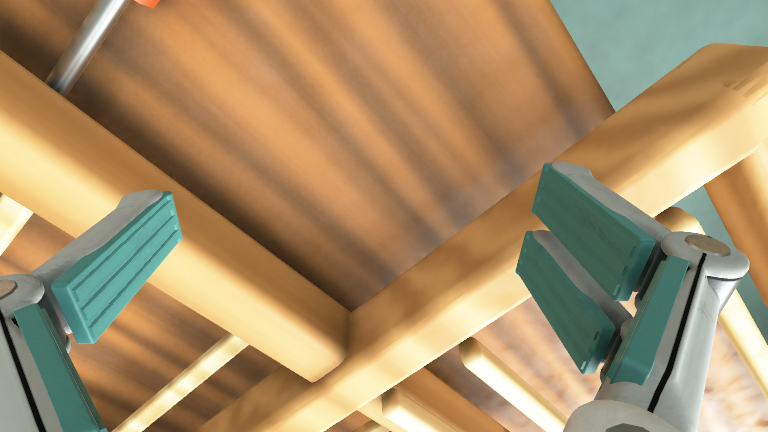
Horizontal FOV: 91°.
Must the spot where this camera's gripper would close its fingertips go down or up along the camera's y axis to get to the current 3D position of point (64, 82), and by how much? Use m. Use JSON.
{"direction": "up", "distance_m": 0.067}

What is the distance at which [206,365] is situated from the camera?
25.5 centimetres

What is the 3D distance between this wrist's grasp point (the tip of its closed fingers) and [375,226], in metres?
0.127

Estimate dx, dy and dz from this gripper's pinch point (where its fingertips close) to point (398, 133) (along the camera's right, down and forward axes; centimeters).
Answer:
(1.7, -5.0, 9.6)

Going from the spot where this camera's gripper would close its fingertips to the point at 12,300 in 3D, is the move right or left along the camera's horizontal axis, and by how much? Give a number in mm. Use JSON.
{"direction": "left", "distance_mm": 64}

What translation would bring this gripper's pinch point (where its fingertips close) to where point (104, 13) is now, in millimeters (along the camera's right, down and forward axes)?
(-120, -94, 43)

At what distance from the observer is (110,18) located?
0.176 m

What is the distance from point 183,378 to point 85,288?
0.213 m

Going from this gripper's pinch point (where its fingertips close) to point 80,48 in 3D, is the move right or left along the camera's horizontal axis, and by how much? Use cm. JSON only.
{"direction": "left", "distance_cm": 13.6}

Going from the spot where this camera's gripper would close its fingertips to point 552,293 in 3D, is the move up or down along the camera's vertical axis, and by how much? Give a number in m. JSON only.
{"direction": "down", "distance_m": 0.023}

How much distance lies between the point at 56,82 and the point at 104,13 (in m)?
0.045

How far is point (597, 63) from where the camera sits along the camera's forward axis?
966 mm

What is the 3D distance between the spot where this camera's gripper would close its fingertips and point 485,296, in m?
0.097

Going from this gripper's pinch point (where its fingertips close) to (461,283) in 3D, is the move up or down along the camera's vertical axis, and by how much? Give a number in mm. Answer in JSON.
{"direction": "down", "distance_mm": 34}

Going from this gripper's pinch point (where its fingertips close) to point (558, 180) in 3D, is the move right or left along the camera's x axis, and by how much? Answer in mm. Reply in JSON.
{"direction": "right", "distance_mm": 62}

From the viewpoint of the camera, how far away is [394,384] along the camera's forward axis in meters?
0.224

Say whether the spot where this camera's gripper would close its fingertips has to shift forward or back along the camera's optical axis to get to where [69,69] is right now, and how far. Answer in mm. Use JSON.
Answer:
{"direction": "forward", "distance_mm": 54}

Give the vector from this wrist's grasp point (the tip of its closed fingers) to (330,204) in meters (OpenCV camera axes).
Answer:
(-0.026, -0.008, 0.116)

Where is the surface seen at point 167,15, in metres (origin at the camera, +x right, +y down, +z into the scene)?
(-0.109, -0.101, 0.190)
